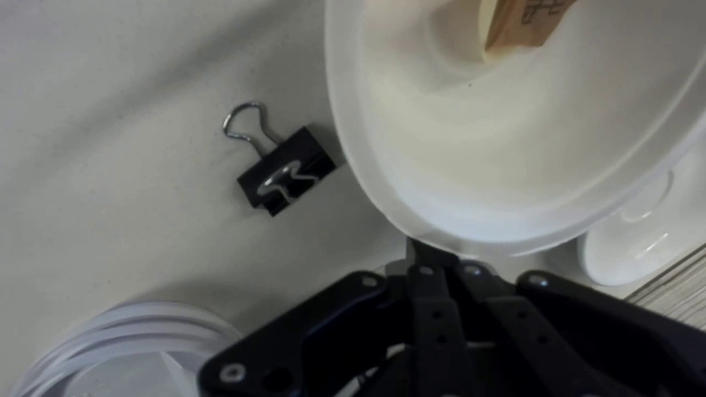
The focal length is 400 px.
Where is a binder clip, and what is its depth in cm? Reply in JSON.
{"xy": [290, 169], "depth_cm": 12.4}
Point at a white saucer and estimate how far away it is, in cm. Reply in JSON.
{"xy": [653, 230], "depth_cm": 25.6}
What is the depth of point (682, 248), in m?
0.26
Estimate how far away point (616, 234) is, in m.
0.25
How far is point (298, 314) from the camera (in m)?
0.10
